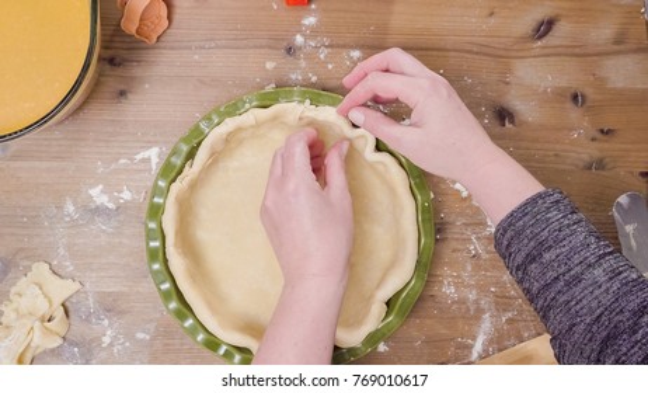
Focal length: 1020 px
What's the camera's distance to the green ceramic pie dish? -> 38 inches
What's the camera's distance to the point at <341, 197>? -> 35 inches
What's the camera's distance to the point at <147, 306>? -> 38 inches
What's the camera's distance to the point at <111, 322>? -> 38 inches
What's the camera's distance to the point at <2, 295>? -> 38 inches
